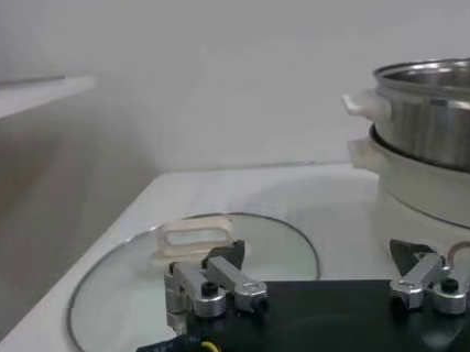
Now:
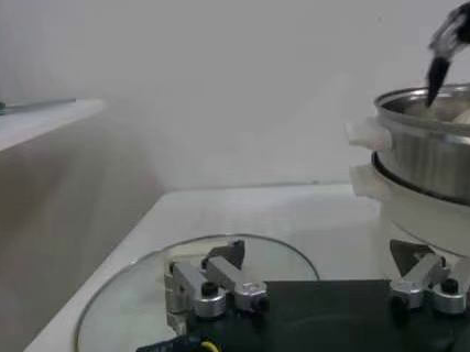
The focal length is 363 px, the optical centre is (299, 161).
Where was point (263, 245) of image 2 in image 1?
[260, 225]
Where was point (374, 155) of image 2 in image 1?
[372, 128]
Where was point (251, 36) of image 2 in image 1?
[245, 12]
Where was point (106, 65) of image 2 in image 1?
[96, 42]
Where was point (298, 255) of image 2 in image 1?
[295, 232]
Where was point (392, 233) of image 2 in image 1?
[391, 207]
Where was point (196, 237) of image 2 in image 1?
[192, 215]
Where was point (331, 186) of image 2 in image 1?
[328, 166]
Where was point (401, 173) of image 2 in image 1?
[400, 143]
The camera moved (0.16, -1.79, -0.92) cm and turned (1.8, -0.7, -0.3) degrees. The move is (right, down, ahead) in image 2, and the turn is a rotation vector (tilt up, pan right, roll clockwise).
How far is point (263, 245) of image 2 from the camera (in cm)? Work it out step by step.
In image 1: (260, 225)
Lens distortion: small
Corrected for the turn = (260, 225) rotated by (-1.8, 0.7, 0.3) degrees = (264, 237)
Parallax in y = 237 - 245 = -8 px, too small to triangulate
Depth by eye: about 54.5 cm
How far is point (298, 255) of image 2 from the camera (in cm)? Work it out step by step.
In image 1: (295, 232)
Lens distortion: small
Corrected for the turn = (295, 232) rotated by (-1.8, 0.7, 0.3) degrees = (299, 244)
Parallax in y = 244 - 255 = -11 px
Pixels from centre = 244 - 161 = 83 px
Depth = (focal length * move down - pixels from centre * move ahead) / parallax = (363 * (-1.79) - 83 * (-0.92)) / (-11) = (-649.77 - (-76.36)) / (-11) = -573.41 / (-11) = 52.1 cm
